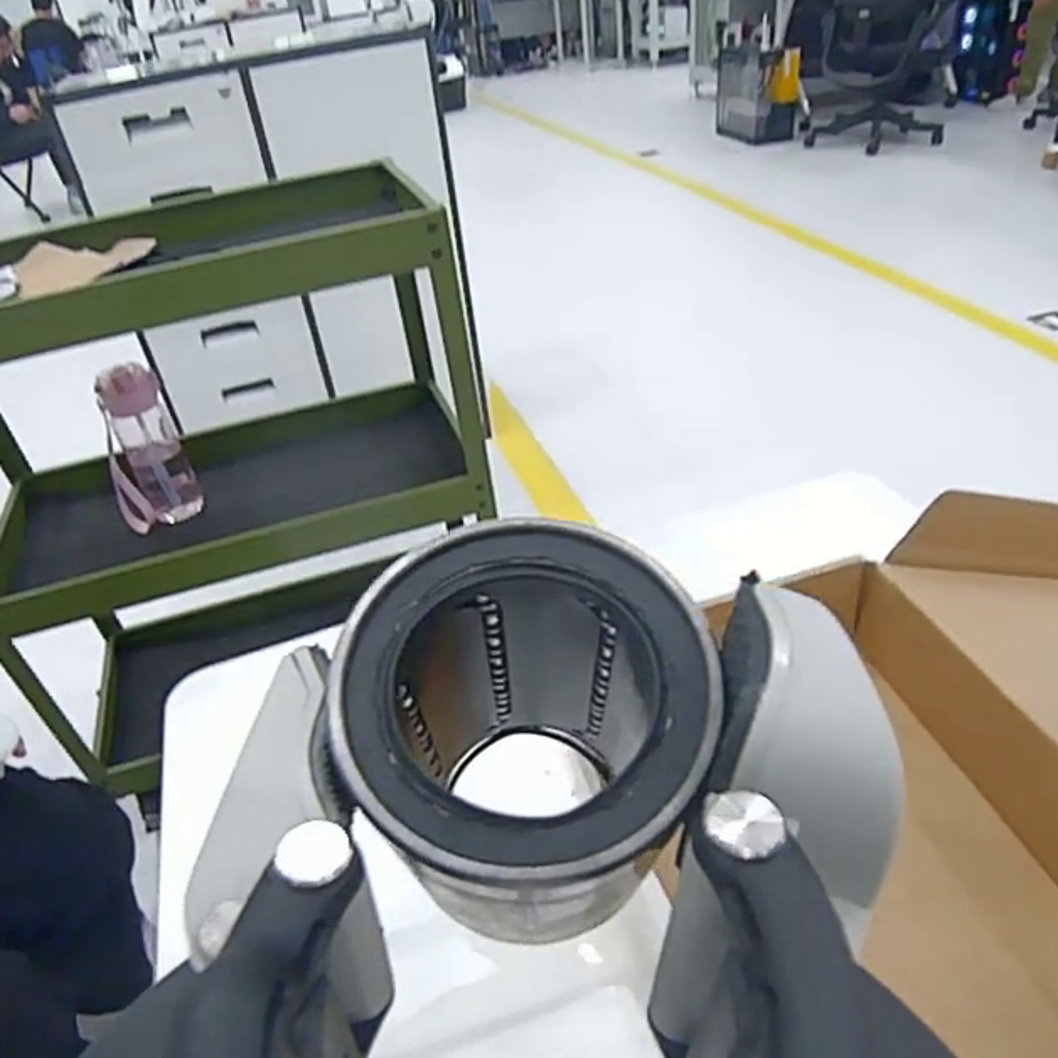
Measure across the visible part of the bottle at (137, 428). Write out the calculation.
Actual size ~ 20.9 cm
Opposite edges: (117, 367), (170, 525)
Size in pixels = sqrt((170 - 117)**2 + (525 - 367)**2) = 167 px
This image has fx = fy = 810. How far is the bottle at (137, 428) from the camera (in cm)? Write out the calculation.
Depth = focal length * actual size / size in pixels = 810 * 20.9 / 167 = 101.4 cm
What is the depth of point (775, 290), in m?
2.448
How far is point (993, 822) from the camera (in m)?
0.423
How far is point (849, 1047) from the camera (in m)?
0.068
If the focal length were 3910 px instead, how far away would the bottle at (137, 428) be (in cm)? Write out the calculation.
Depth = focal length * actual size / size in pixels = 3910 * 20.9 / 167 = 489.3 cm
